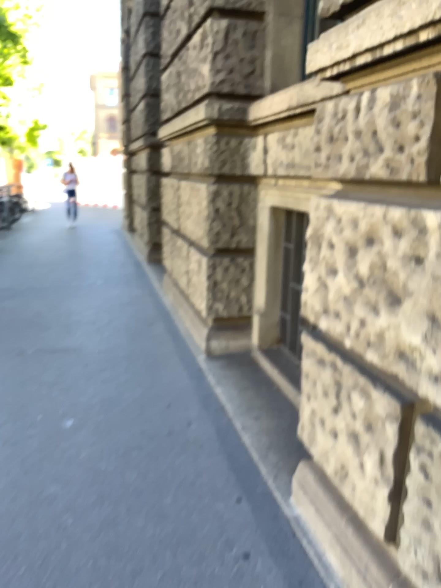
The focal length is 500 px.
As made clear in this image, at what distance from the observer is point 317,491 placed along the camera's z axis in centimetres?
183

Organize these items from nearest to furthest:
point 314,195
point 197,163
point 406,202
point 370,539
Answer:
1. point 406,202
2. point 370,539
3. point 314,195
4. point 197,163

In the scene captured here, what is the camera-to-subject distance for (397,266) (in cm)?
129

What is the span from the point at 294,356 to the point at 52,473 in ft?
5.43

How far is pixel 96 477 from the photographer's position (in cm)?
227

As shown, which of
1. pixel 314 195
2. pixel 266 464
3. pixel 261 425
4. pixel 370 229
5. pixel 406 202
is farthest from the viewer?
pixel 261 425

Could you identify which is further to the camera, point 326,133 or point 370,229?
point 326,133

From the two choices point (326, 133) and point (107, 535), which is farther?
point (107, 535)

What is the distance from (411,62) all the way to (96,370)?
9.37ft

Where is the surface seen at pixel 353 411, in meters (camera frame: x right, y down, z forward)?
(0.41, 0.37, 1.54)

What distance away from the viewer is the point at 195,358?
371 centimetres

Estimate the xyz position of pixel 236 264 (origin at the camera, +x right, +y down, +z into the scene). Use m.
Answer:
(0.11, -0.20, 3.58)

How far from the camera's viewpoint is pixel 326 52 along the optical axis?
1.58m

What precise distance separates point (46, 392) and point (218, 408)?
1108mm

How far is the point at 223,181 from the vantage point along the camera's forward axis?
339 centimetres

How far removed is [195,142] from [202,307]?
1257 millimetres

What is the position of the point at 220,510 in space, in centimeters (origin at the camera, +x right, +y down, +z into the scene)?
(0, 89, 206)

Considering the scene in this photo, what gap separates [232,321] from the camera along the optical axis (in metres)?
3.68

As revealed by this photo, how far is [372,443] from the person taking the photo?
1445mm

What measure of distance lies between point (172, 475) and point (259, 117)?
2.09 metres

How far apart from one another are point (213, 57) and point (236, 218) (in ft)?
3.42

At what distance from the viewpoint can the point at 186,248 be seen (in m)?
4.16
